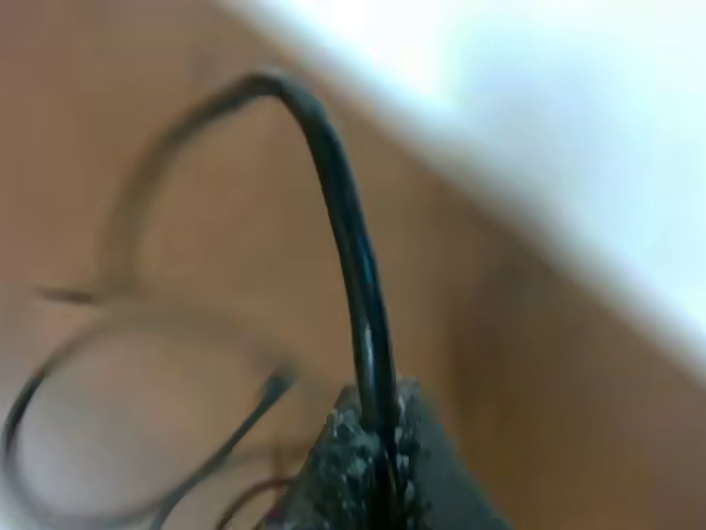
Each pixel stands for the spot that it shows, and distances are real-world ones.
If I drew a straight line from the spot at (x=221, y=100) to the spot at (x=519, y=289), how long would it be? Answer in a sentence. -> The spot at (x=519, y=289) lies at a distance from the spot at (x=221, y=100) of about 35.4 cm.
Checking: how far is the spot at (x=231, y=177) from my camera right now? Answer in a sentence. -> The spot at (x=231, y=177) lies at roughly 44.0 cm from the camera.
Okay, the spot at (x=71, y=258) versus the spot at (x=519, y=289): which one's closer to the camera? Answer in a sentence. -> Of the spot at (x=71, y=258) and the spot at (x=519, y=289), the lower depth value goes to the spot at (x=71, y=258).
In this image, is the spot at (x=221, y=100) over 70 cm away from the camera? Answer yes or no. -> no
Tell me the distance from the viewpoint to the spot at (x=533, y=346). Answer in a sentence. -> From the lens, the spot at (x=533, y=346) is about 47.6 cm away.
is the spot at (x=55, y=208) more distant from the lens than the spot at (x=602, y=401)
Answer yes or no. -> no
The spot at (x=533, y=346) to the spot at (x=231, y=177), how far? Answer in a sentence. -> The estimated distance from the spot at (x=231, y=177) to the spot at (x=533, y=346) is 33.7 cm.
